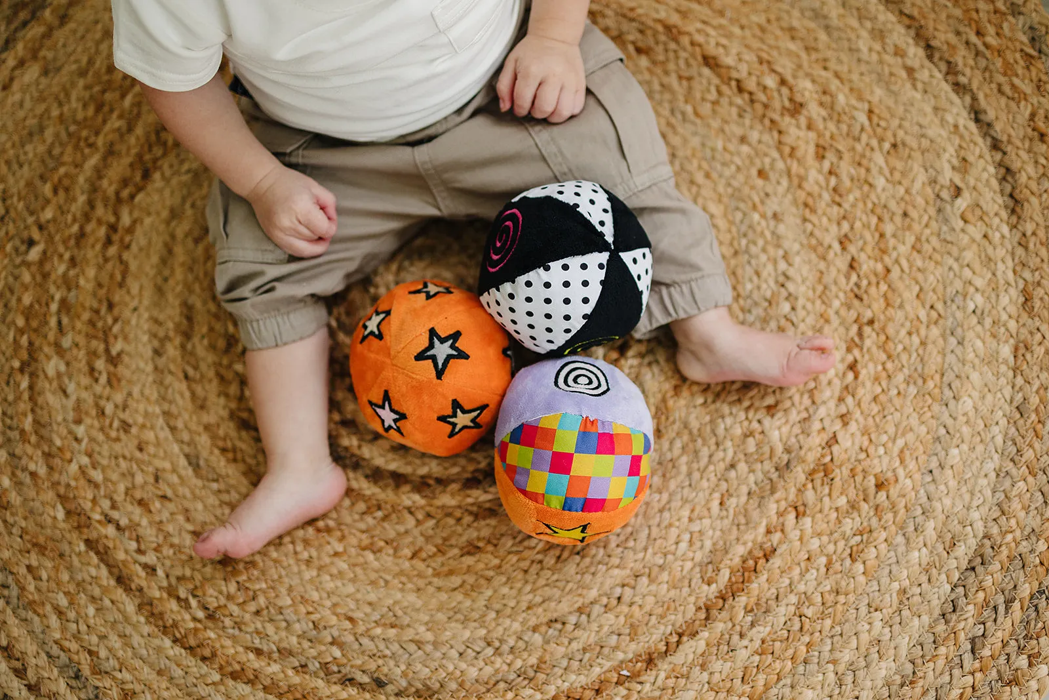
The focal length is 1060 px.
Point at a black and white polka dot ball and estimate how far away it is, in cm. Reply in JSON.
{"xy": [566, 269], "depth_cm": 66.8}
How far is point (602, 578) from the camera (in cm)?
74.2
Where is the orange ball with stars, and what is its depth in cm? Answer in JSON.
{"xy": [429, 367], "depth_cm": 69.1}
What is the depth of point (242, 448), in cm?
78.5
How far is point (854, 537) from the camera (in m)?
0.732
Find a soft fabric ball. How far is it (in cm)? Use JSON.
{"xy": [573, 451], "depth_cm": 66.4}
